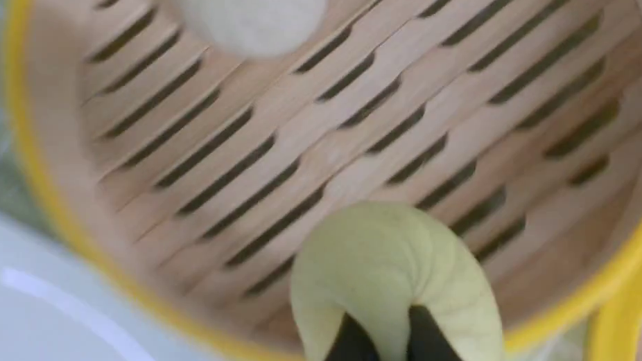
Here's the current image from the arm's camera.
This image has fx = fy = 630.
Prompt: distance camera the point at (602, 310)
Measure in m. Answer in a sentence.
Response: The camera is separated from the point at (602, 310) by 0.245 m.

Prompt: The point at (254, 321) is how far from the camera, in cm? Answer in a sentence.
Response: The z-distance from the camera to the point at (254, 321) is 24.5 cm.

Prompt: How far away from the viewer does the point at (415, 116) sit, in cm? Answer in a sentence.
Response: The point at (415, 116) lies at roughly 24.6 cm from the camera.

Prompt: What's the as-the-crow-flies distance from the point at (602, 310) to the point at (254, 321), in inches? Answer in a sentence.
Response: Taking depth into account, the point at (602, 310) and the point at (254, 321) are 5.5 in apart.

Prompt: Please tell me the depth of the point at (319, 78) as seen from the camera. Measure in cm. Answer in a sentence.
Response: The depth of the point at (319, 78) is 25.4 cm.

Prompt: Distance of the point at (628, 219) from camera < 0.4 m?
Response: yes

